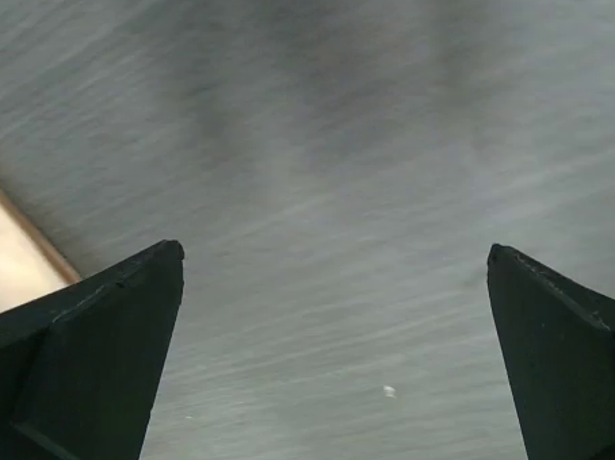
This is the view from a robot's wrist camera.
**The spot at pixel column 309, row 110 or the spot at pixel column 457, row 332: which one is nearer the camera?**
spot at pixel column 309, row 110

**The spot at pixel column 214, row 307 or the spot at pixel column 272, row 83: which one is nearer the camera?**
spot at pixel column 272, row 83

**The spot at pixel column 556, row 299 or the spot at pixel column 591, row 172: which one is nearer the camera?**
spot at pixel column 556, row 299

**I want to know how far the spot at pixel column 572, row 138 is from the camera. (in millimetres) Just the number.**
163

